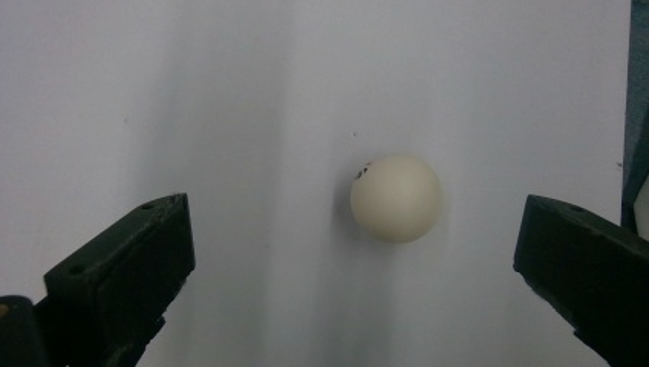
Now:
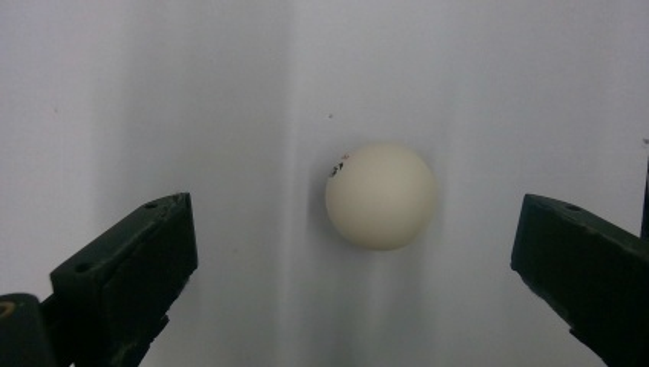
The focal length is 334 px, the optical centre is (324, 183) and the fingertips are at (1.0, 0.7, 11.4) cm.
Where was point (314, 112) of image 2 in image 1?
[340, 131]
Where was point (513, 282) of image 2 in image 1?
[516, 282]
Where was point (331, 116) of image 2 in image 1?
[355, 135]
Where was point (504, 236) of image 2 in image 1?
[503, 241]
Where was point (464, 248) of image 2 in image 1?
[467, 251]
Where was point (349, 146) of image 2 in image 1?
[371, 157]
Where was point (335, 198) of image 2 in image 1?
[359, 195]
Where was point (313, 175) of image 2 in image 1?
[338, 181]
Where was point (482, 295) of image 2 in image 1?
[484, 296]
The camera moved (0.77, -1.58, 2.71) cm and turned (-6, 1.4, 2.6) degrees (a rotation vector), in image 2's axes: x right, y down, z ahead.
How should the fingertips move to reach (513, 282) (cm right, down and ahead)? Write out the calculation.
Match in image 1: (516, 282)
Lens distortion: small
With the camera's turn undone = (516, 282) rotated by (6, -1.4, -2.6) degrees = (504, 236)
Shift in y = 236 - 282 = -46 px
Pixels from centre = 236 - 183 = 53 px
Depth = (focal length * move down - pixels from centre * move ahead) / shift = (334 * (-1.58) - 53 * 2.71) / (-46) = (-527.72 - 143.63) / (-46) = -671.35 / (-46) = 14.6 cm
Right of the camera: about 8.4 cm
Down from the camera: about 4.4 cm
Offset = (right, down, depth) - fingertips = (8.4, 4.4, 14.6) - (1.0, 0.7, 11.4) = (7.4, 3.7, 3.2) cm
Between the fingers? no
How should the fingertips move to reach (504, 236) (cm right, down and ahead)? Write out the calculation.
Match in image 1: (503, 241)
Lens distortion: small
With the camera's turn undone = (503, 241) rotated by (6, -1.4, -2.6) degrees = (492, 197)
Shift in y = 197 - 236 = -39 px
Pixels from centre = 197 - 183 = 14 px
Depth = (focal length * move down - pixels from centre * move ahead) / shift = (334 * (-1.58) - 14 * 2.71) / (-39) = (-527.72 - 37.94) / (-39) = -565.66 / (-39) = 14.5 cm
Right of the camera = (x - centre x) * depth / focal length = (504 - 324) * 14.5 / 334 = 7.8 cm
Down from the camera = (y - centre y) * depth / focal length = (236 - 183) * 14.5 / 334 = 2.3 cm
Offset = (right, down, depth) - fingertips = (7.8, 2.3, 14.5) - (1.0, 0.7, 11.4) = (6.8, 1.6, 3.1) cm
Between the fingers? no
